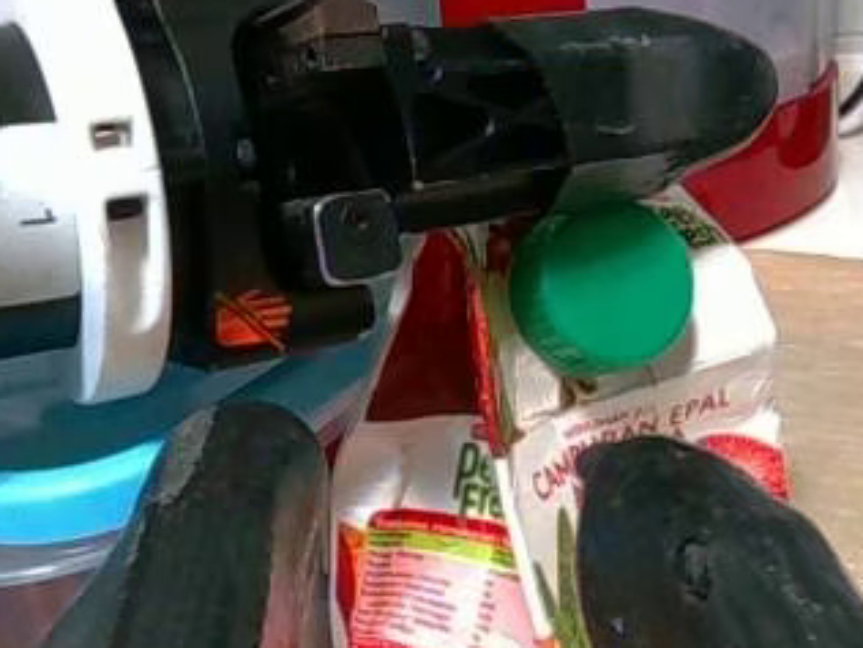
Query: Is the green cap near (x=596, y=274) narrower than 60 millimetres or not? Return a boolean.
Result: True
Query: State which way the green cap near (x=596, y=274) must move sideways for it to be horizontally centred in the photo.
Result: Left
